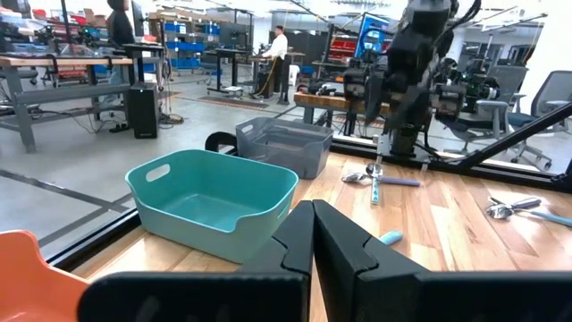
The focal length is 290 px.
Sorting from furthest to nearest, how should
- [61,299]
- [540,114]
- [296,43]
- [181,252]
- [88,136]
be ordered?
[296,43]
[88,136]
[540,114]
[181,252]
[61,299]

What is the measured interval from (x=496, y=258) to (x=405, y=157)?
13.65 inches

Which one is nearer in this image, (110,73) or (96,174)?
(96,174)

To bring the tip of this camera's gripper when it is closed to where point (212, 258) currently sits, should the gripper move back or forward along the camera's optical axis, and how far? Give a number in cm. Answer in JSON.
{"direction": "forward", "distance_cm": 24.3}

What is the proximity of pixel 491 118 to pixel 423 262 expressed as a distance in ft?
8.244

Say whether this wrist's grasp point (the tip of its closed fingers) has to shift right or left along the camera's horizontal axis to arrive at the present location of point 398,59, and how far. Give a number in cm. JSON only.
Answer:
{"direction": "right", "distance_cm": 15.6}

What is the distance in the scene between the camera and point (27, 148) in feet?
8.756

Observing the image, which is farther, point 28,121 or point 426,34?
point 28,121

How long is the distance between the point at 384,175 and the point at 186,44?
492.0cm

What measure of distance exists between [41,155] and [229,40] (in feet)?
10.828

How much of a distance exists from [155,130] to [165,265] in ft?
11.203

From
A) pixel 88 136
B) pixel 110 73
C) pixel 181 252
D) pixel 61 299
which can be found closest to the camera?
pixel 61 299

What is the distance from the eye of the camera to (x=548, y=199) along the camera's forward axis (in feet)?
1.931

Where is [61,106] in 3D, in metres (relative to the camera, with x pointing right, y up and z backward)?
(-2.805, 0.702, -3.545)

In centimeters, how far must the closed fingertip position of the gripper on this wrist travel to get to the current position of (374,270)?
5.3

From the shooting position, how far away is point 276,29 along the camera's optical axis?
4.620 meters

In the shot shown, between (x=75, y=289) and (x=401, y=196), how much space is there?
1.664ft

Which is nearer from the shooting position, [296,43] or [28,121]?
[28,121]

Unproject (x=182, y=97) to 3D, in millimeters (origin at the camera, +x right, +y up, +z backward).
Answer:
(-1879, 1173, -5162)

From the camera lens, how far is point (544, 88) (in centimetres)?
259.1

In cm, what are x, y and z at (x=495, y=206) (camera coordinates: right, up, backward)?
(38.1, -7.8, -52.6)

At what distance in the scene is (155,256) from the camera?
34.5 cm

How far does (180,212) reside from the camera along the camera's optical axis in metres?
0.437

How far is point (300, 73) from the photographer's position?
4.672 meters

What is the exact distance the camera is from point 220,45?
16.203 feet

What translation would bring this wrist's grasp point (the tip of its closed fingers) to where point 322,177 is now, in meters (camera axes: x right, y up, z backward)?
(0.061, -0.010, -0.496)

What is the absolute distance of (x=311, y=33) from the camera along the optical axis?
177.21 inches
